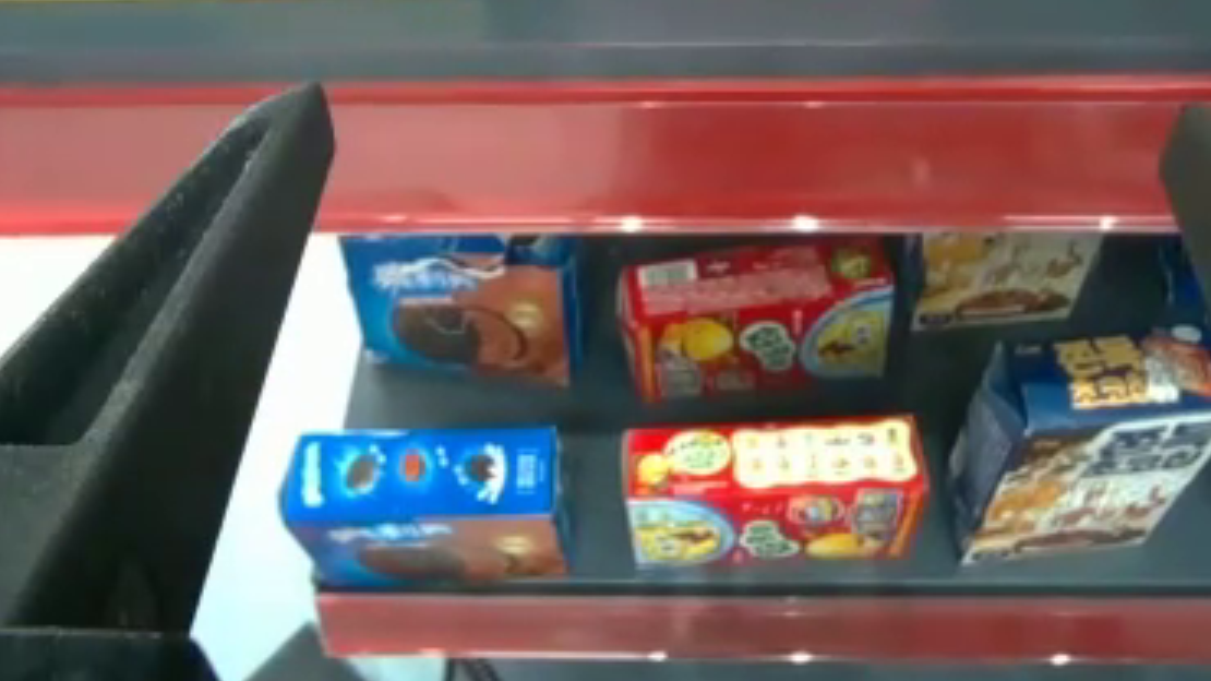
Where would the dark blue cardboard cracker box @ 417,505 land, bottom or top, once the image is given a quarter-turn counterclockwise?
Answer:
Bottom
To turn away from the dark blue cardboard cracker box @ 417,505, should the wrist camera pan left or right?
Answer:
Right
To narrow the gap between the blue pack @ 469,299 and the red pack @ 760,315 by nudging only the red pack @ 760,315, which side of the red pack @ 760,315 do you touch, right or left, in the camera's view?
Answer:
Right
To drag the blue pack @ 469,299 away from the red pack @ 760,315, should I pull it leftward in the picture?
Answer:
Yes
